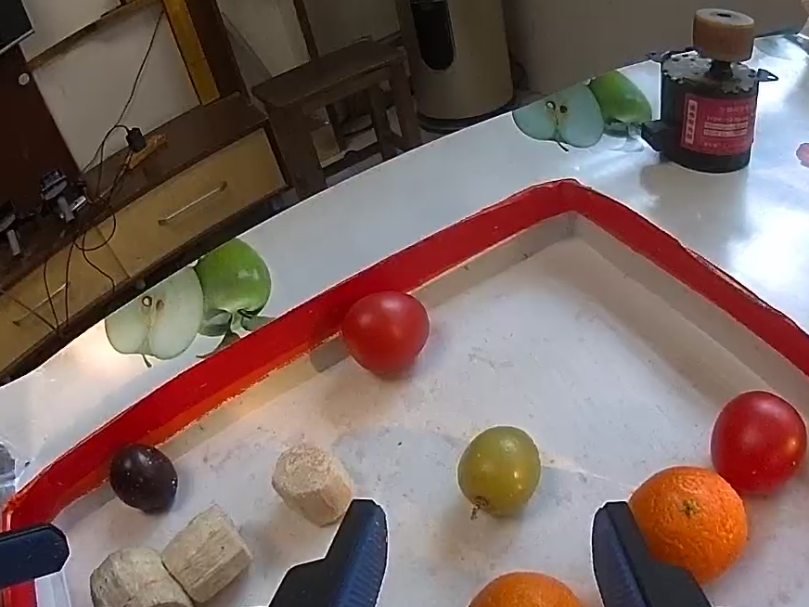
Moving the green fruit @ (x=499, y=472) horizontally to reach the dark plum: right or left? -> left
Given a maximum jaw aperture of 60 mm, is the green fruit @ (x=499, y=472) narrow enough to be grasped between the jaws? True or false? -> True.
